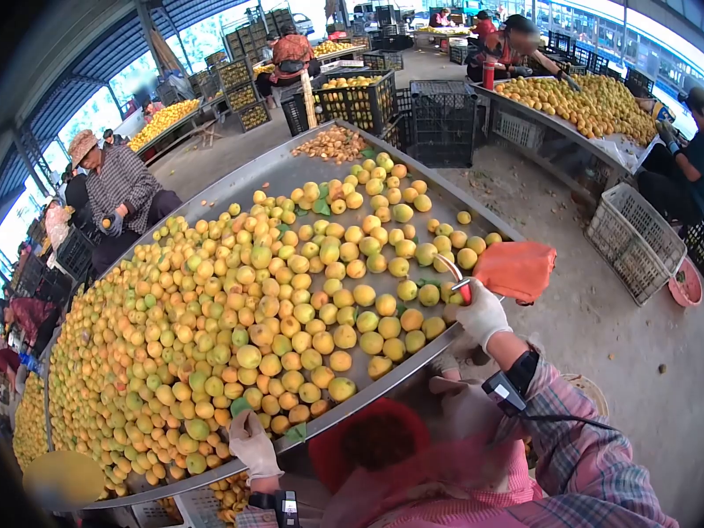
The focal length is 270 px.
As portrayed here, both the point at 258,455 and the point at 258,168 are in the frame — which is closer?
the point at 258,455

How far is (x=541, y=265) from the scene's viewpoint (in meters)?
0.442

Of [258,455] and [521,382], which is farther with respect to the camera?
[258,455]

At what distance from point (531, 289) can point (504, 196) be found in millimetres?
1019

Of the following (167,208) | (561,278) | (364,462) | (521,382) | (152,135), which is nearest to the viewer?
(521,382)

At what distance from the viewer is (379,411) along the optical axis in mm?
688

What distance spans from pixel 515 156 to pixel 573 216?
56.8 cm

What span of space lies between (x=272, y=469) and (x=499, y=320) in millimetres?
443

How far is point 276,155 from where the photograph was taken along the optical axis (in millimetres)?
1094

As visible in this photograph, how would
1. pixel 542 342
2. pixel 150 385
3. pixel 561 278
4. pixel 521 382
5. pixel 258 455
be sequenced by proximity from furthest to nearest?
pixel 561 278 → pixel 542 342 → pixel 150 385 → pixel 258 455 → pixel 521 382

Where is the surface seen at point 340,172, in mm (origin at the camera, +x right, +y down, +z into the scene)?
(-44, -326, 926)

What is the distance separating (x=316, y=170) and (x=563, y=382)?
3.156 ft

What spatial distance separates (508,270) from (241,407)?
2.009 feet

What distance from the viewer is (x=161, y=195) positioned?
3.464ft

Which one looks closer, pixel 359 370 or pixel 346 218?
pixel 359 370

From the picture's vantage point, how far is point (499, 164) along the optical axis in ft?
4.576

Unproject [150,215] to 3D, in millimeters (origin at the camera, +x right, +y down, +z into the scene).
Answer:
(-1075, -257, 1124)

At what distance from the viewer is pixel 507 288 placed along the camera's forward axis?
47.7 cm

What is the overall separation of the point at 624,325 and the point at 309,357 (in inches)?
50.69

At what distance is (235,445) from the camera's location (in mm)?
356

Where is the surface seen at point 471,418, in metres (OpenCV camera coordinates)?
(0.194, 0.259, 0.366)

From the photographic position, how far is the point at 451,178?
1.376 meters

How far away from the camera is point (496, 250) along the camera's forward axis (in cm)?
54.4
